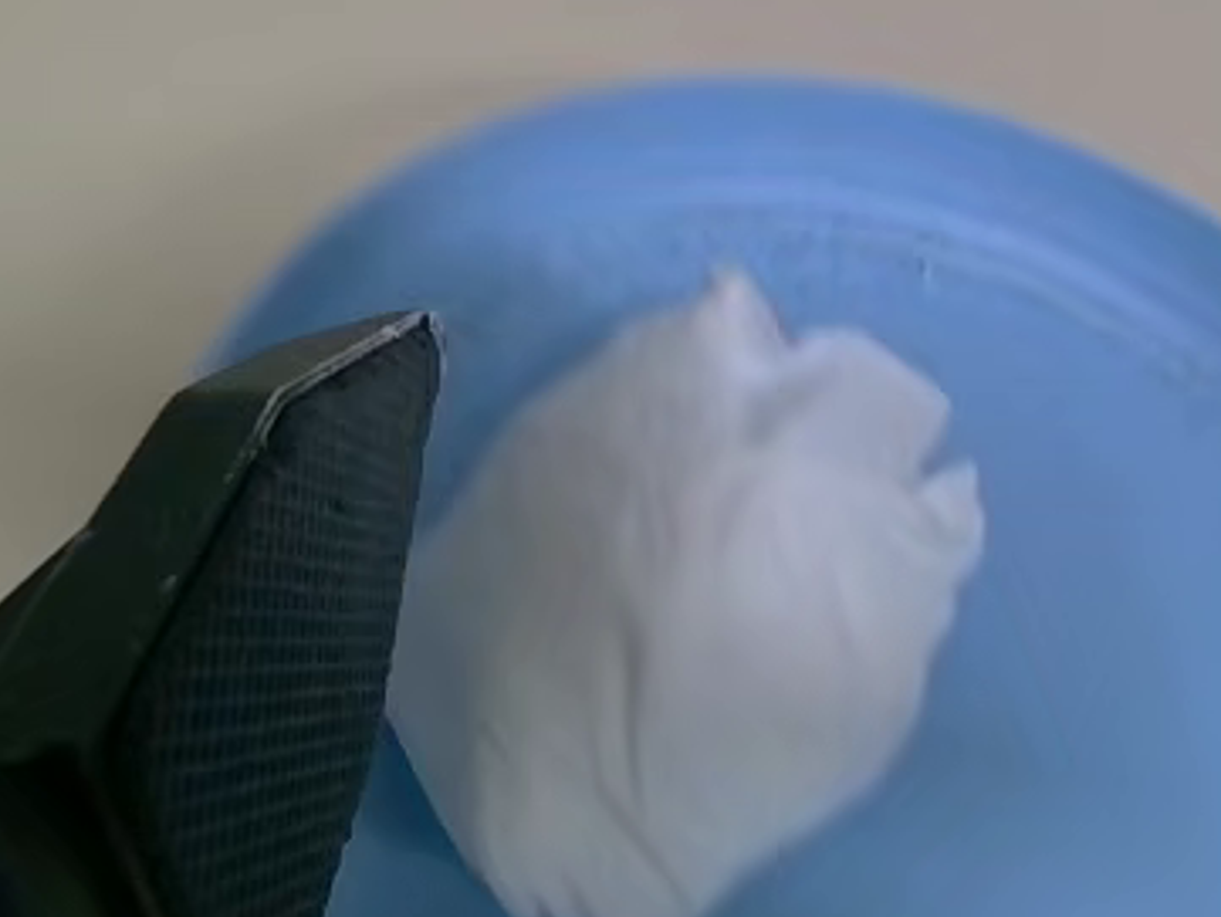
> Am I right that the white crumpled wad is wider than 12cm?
No
